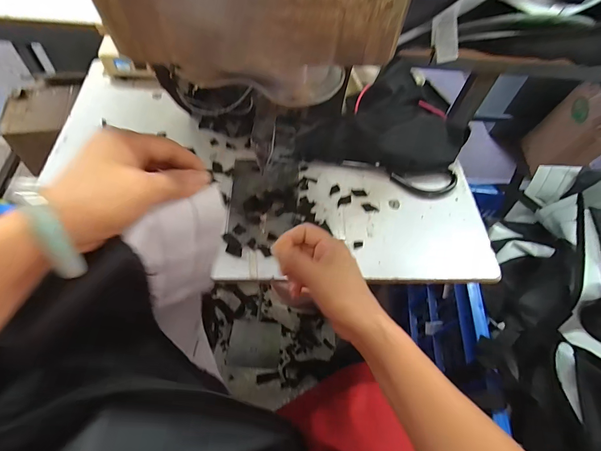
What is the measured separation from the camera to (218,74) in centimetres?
29.5

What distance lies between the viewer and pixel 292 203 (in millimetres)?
468

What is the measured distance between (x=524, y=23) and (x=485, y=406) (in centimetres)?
60.7

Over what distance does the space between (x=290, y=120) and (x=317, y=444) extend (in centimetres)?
48.9

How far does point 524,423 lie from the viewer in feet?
1.933

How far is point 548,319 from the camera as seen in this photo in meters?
0.582

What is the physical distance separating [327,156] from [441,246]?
20.6cm

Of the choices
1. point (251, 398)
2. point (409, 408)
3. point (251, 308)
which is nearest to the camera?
point (409, 408)

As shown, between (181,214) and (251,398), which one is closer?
(181,214)

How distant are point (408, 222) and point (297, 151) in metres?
0.195

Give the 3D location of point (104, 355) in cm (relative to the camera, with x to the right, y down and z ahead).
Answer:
(-22.1, 14.7, 38.5)

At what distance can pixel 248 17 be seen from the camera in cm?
24.2

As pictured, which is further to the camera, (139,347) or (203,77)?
(139,347)

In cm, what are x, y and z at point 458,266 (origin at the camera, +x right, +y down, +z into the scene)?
(20.6, 5.4, 44.3)

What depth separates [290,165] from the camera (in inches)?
19.83

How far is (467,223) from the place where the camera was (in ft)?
1.561

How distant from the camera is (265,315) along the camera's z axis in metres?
1.073

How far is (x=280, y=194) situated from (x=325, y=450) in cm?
36.0

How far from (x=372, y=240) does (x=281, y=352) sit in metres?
0.692

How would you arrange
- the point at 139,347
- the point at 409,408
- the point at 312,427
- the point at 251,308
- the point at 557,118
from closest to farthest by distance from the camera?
1. the point at 409,408
2. the point at 139,347
3. the point at 312,427
4. the point at 251,308
5. the point at 557,118

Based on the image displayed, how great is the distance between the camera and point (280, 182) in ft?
1.594

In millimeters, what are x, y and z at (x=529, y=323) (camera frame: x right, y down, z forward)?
(407, 174, 605)

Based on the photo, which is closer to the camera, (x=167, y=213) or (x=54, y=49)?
(x=167, y=213)
